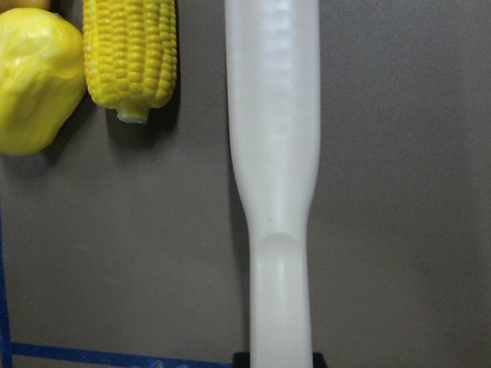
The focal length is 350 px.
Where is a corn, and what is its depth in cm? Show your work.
Pixel: (131, 54)
Endpoints: (84, 61), (176, 61)
Apparent size = 176 − 84 = 92 px
Real size ≈ 4.9 cm
Distance = focal length × real size / apparent size = 350 × 4.9 / 92 = 18.6 cm
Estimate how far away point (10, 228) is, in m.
0.262
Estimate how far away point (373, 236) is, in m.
0.213
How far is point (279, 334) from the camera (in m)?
0.122
